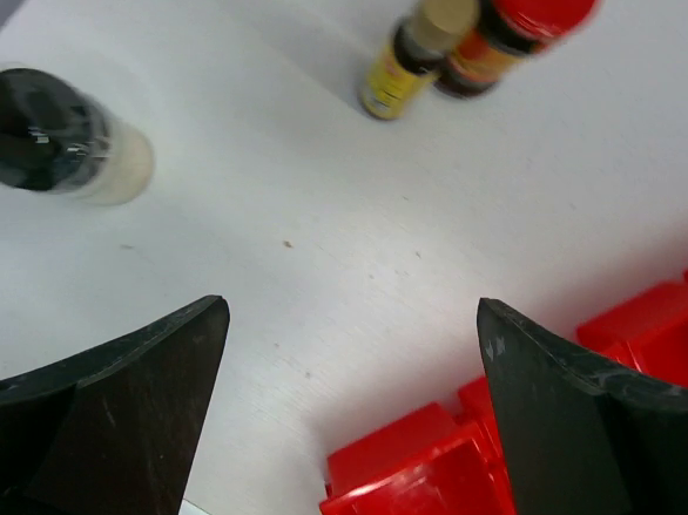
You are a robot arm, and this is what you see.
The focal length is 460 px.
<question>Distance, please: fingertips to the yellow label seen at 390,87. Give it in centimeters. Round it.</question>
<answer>20 cm away.</answer>
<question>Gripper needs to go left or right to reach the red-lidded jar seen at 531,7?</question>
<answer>Right.</answer>
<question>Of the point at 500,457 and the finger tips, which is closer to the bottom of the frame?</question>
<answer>The point at 500,457 is closer to the bottom edge than the finger tips.</answer>
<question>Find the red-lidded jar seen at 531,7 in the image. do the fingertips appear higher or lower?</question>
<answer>In the image, the fingertips appear lower than the red-lidded jar seen at 531,7.</answer>
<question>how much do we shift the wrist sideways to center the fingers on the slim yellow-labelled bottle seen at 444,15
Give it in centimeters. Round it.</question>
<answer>It's 4 cm right.</answer>
